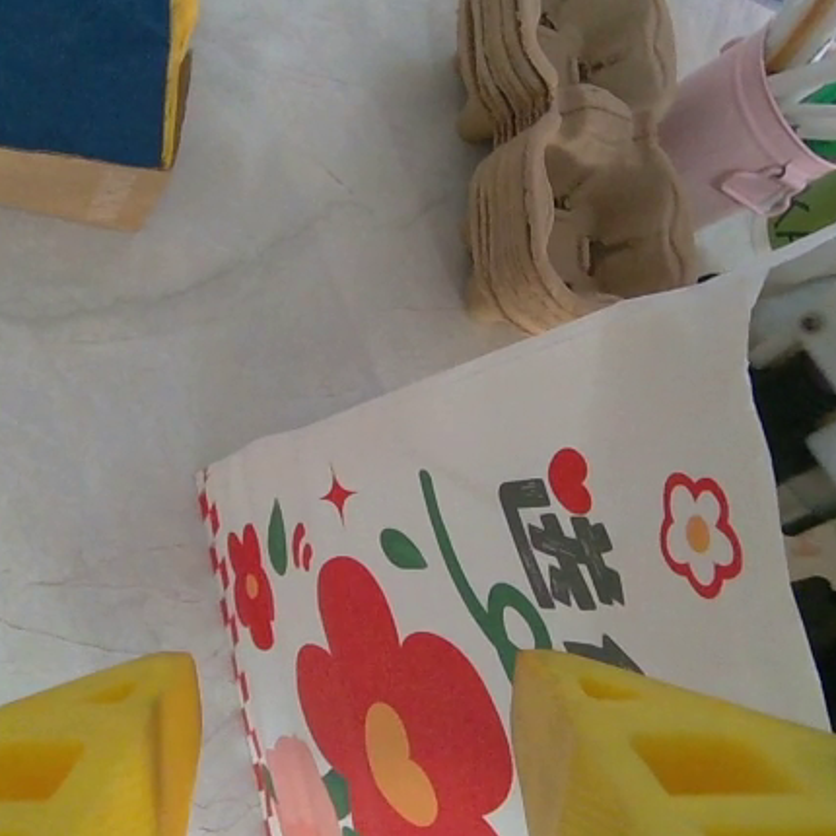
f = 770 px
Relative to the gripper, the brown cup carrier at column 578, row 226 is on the right.
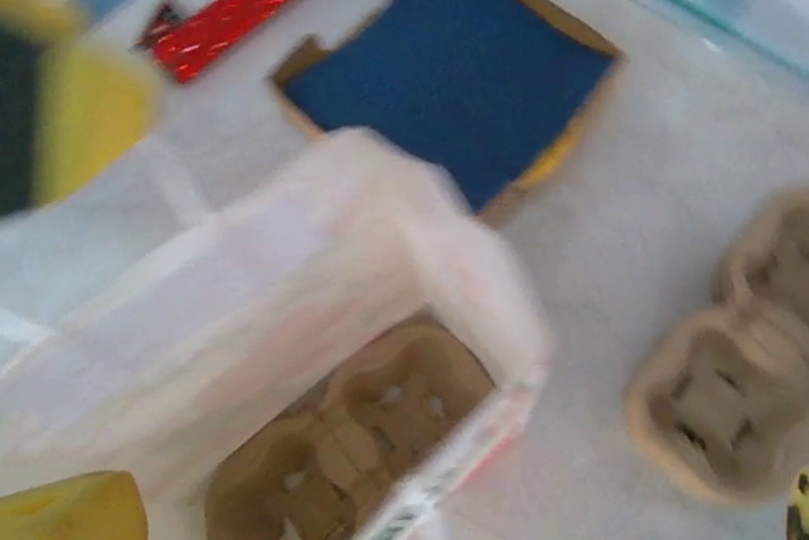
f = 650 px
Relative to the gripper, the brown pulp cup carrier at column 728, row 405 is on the right.
